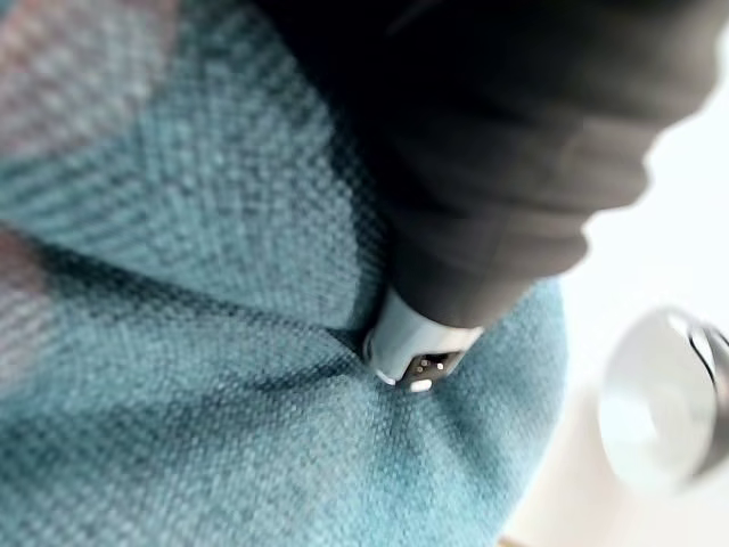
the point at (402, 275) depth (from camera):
2.8 inches
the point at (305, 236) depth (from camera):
2.6 inches
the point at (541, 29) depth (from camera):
1.7 inches
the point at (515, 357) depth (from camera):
3.9 inches
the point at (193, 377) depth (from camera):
2.7 inches
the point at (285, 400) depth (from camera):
3.0 inches
